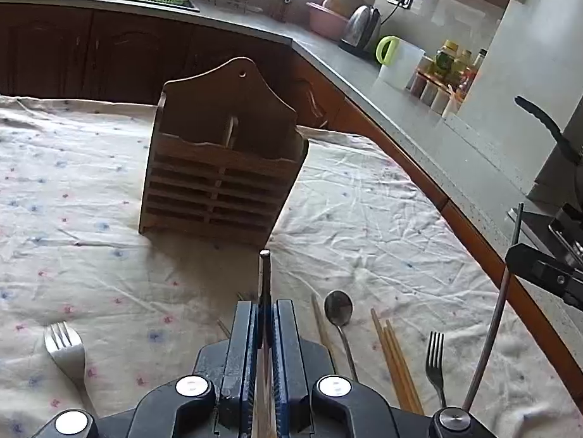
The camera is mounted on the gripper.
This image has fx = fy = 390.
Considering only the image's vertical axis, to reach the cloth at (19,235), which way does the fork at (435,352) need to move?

Up.

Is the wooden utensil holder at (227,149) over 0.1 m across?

Yes.

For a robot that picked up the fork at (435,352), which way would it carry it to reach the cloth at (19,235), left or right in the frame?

Left.

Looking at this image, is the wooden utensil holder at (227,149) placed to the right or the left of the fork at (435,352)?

Left.

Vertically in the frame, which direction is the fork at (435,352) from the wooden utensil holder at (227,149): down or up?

Down.

